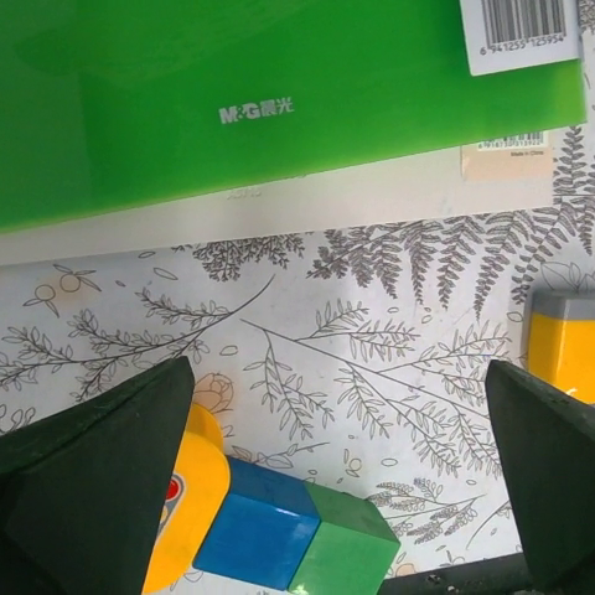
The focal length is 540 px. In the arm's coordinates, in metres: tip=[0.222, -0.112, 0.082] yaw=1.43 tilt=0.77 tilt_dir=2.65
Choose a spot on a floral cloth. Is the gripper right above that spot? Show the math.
Floral cloth: at (340, 329)
Going straight down, the gripper lands at: (282, 321)
Error right in the image ≈ 0.025 m
Error up in the image ≈ -0.005 m
Image right, in the arm's axes = (cos(yaw), sin(yaw)) = (cos(1.43), sin(1.43)) = (0.140, 0.990)
Image up, in the arm's axes = (-sin(yaw), cos(yaw)) = (-0.990, 0.140)
Move = error right × image right + error up × image up = 0.025 × (0.140, 0.990) + (-0.005) × (-0.990, 0.140) = (0.008, 0.024) m
Target = tip + move = (0.222, -0.112) + (0.008, 0.024) = (0.230, -0.088) m
Distance to move = √(0.008² + 0.024²) = 0.025 m
Lined up (within 0.02 m)? 0.025 ≥ 0.02, so no
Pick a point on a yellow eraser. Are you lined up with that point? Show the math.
Yellow eraser: at (580, 321)
Going straight down, the gripper lands at: (282, 321)
Error right in the image ≈ 0.130 m
Error up in the image ≈ -0.003 m
Image right, in the arm's axes = (cos(yaw), sin(yaw)) = (cos(1.43), sin(1.43)) = (0.140, 0.990)
Image up, in the arm's axes = (-sin(yaw), cos(yaw)) = (-0.990, 0.140)
Move = error right × image right + error up × image up = 0.130 × (0.140, 0.990) + (-0.003) × (-0.990, 0.140) = (0.021, 0.128) m
Target = tip + move = (0.222, -0.112) + (0.021, 0.128) = (0.243, 0.016) m
Distance to move = √(0.021² + 0.128²) = 0.130 m
Lined up (within 0.02 m)? 0.130 ≥ 0.02, so no
